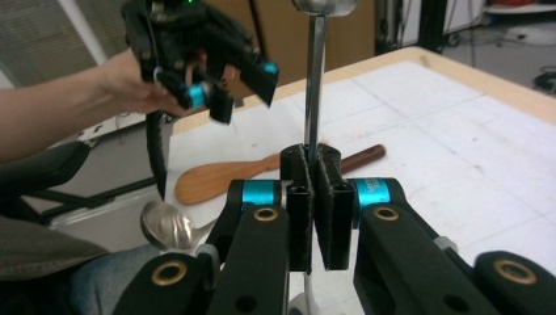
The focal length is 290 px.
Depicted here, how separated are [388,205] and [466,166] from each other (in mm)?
324

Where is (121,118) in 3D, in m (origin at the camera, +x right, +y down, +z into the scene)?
(-1.259, -0.313, 2.279)

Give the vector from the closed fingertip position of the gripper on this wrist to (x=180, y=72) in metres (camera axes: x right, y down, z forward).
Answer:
(-0.077, -0.068, 0.087)

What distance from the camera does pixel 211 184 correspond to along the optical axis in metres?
0.397

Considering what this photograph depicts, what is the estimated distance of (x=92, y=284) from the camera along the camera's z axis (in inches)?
15.28

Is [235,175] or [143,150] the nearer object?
[235,175]

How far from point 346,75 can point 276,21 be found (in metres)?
1.339

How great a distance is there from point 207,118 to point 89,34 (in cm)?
204.8

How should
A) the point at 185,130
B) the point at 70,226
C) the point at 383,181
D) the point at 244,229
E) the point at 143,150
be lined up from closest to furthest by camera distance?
1. the point at 244,229
2. the point at 383,181
3. the point at 185,130
4. the point at 70,226
5. the point at 143,150

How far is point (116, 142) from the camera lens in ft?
6.996

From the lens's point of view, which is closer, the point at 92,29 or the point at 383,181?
the point at 383,181

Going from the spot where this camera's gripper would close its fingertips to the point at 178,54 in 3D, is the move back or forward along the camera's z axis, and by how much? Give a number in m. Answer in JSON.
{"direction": "forward", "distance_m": 0.095}

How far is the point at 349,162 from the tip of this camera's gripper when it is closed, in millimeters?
259

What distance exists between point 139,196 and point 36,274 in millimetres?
1259

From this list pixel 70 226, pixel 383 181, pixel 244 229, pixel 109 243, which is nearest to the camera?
pixel 244 229

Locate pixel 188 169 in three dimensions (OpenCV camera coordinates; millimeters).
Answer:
(-136, 19, 431)

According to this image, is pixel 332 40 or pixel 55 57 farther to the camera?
pixel 55 57

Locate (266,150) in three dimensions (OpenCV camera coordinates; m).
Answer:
(-0.017, -0.012, 0.444)

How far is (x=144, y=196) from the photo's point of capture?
1.548 meters

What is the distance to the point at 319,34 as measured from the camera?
85mm

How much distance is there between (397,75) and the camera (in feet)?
1.797

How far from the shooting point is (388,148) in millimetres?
385

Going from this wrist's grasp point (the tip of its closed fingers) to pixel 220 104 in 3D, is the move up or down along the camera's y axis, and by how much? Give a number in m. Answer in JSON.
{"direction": "up", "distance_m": 0.045}

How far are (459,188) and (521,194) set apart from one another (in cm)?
5.4

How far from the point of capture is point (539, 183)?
11.56 inches

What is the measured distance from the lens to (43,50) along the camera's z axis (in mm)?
2217

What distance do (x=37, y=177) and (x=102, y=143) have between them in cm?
205.8
